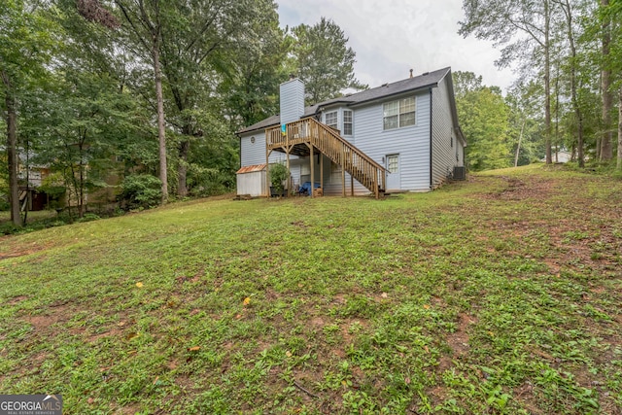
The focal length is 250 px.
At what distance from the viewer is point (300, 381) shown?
1.88 meters

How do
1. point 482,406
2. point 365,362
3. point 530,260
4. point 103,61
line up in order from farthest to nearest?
point 103,61 → point 530,260 → point 365,362 → point 482,406

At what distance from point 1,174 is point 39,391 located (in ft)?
53.6

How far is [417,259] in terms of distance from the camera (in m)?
3.77

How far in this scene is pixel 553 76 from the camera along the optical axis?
1844 cm

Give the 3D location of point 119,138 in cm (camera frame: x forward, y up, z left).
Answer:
(1380, 385, 1070)

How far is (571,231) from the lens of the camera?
14.3ft

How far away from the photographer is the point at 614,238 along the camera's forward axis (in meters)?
3.88

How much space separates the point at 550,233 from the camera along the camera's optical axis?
14.2 feet

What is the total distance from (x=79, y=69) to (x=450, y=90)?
20.6 metres

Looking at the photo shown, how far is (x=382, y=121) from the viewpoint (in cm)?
1240

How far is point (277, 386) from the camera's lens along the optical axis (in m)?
1.84

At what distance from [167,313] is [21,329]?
157 cm

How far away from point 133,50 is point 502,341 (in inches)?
815

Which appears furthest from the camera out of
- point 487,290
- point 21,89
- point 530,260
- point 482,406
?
point 21,89

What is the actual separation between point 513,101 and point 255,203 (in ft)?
113

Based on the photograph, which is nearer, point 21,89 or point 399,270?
point 399,270

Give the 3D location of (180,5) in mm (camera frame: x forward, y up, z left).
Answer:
(14055, 11477, 7421)

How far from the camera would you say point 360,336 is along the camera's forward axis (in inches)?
89.6

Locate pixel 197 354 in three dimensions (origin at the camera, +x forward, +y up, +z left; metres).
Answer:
(2.21, -1.31, 1.01)

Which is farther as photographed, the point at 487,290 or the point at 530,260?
the point at 530,260

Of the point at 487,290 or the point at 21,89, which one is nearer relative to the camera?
the point at 487,290

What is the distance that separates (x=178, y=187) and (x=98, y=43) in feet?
29.6
